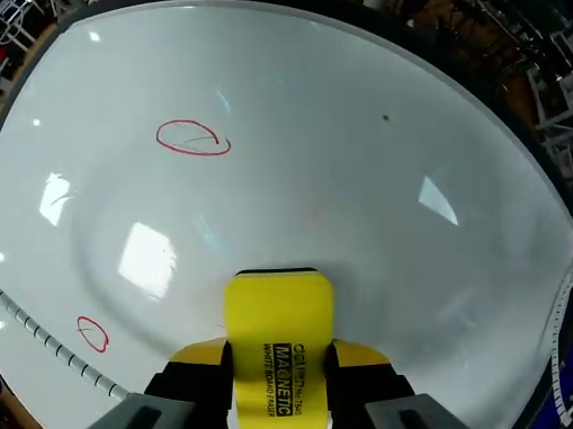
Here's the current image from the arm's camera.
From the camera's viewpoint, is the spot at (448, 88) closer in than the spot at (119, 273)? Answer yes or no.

No

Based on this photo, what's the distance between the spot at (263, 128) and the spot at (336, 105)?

4.9 cm

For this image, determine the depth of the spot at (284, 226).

12.9 cm

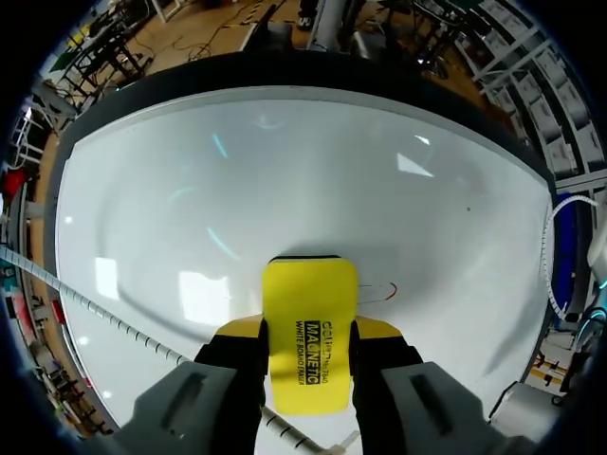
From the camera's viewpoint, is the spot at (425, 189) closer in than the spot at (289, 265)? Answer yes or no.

No

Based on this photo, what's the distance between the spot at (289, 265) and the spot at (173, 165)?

11.7 cm

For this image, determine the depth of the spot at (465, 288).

13.4 cm

